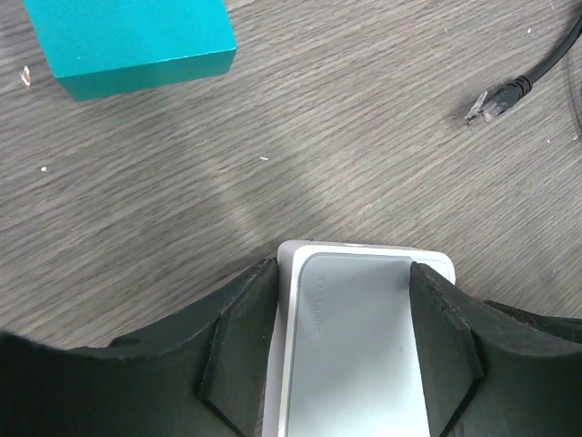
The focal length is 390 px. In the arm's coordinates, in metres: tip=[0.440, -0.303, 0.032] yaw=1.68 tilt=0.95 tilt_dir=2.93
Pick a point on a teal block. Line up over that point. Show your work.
Teal block: at (123, 45)
Spot straight below the gripper: (342, 268)
Offset right in the picture ≈ -0.072 m
Offset up in the picture ≈ 0.066 m
Picture right, in the arm's axes = (cos(yaw), sin(yaw)) = (cos(1.68), sin(1.68)) = (-0.109, 0.994)
Picture up, in the arm's axes = (-sin(yaw), cos(yaw)) = (-0.994, -0.109)
Move = offset right × picture right + offset up × picture up = -0.072 × (-0.109, 0.994) + 0.066 × (-0.994, -0.109) = (-0.058, -0.079) m
Goal = tip + move = (0.440, -0.303) + (-0.058, -0.079) = (0.382, -0.382) m
Distance to move = √((-0.058)² + (-0.079)²) = 0.098 m
Already lined up (within 0.02 m)? 0.098 ≥ 0.02, so no
